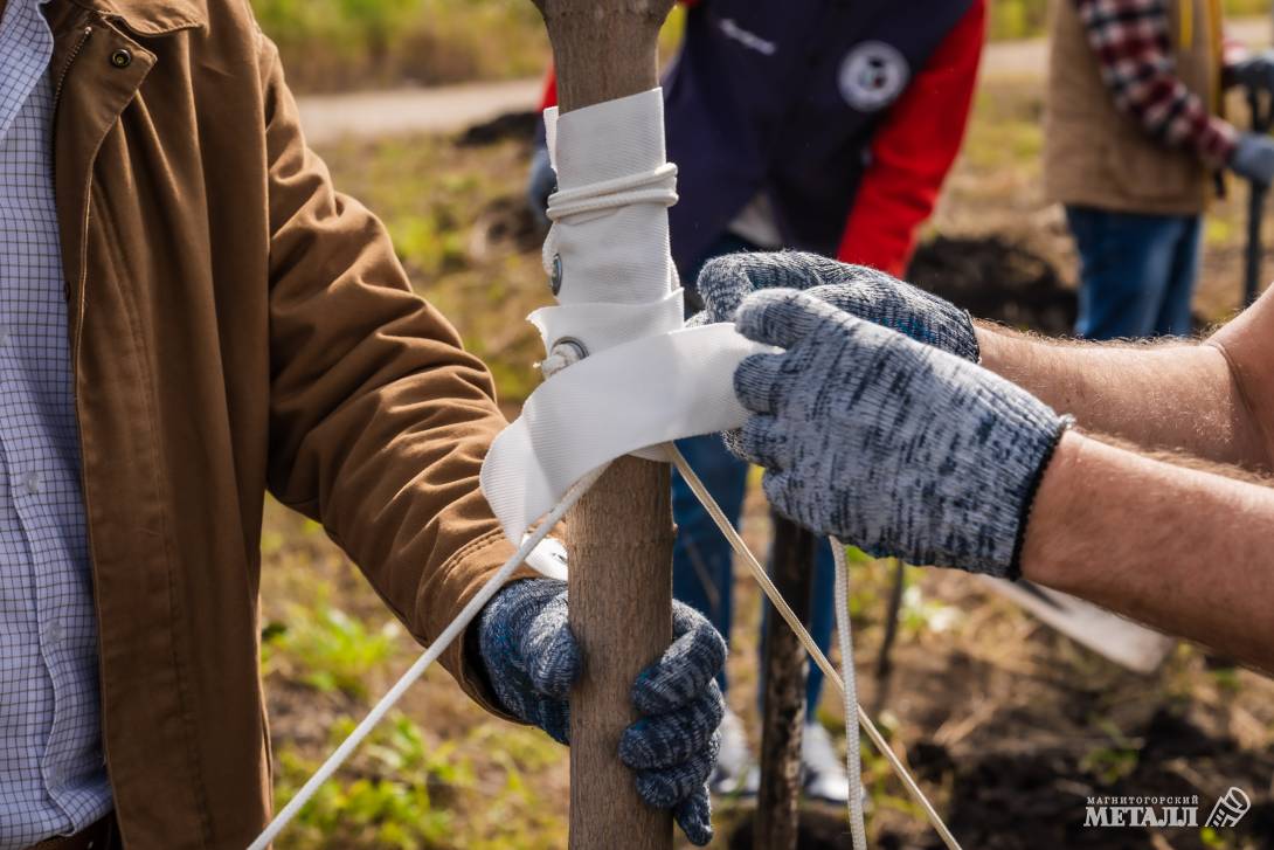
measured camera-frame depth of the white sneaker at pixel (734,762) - 2.81 meters.
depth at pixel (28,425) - 1.68 meters.
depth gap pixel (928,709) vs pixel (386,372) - 1.26 meters.
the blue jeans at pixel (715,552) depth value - 2.72 meters.
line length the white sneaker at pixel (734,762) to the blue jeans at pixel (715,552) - 0.32 meters.
